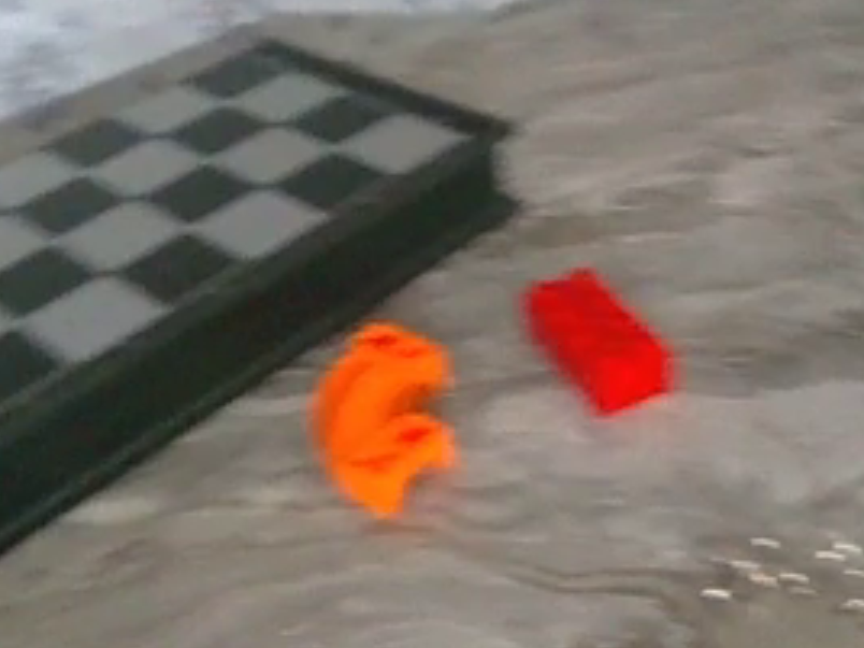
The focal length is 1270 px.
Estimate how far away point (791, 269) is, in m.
0.529
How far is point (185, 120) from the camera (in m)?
0.594
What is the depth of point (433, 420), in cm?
44.1
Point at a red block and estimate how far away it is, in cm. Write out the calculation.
Pixel: (594, 340)
Endpoints: (562, 372), (631, 309)
Span in pixels = sqrt((631 - 562)^2 + (372 - 309)^2) = 93 px
Physical span ≈ 3.6 cm
Depth = focal length * physical span / span in pixels = 1270 * 3.6 / 93 = 49.2 cm
